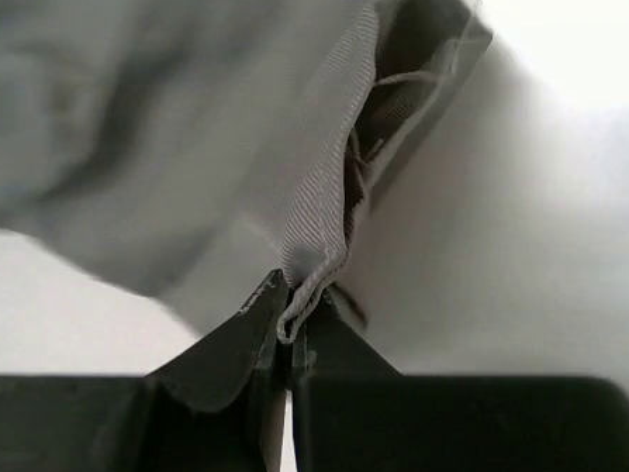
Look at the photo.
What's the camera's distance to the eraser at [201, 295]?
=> I don't see an eraser.
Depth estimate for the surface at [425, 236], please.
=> about 24.1 cm
